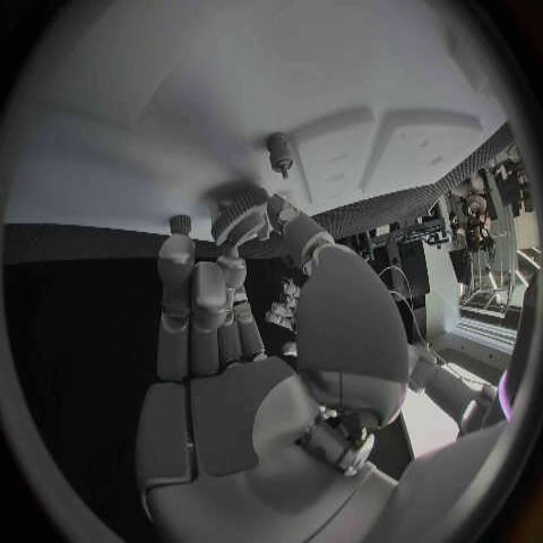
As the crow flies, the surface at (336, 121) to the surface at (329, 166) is 1.4 inches.
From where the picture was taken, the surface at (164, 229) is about 5.5 inches away.
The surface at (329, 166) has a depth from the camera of 3.9 inches.
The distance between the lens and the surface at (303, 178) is 4.7 inches.
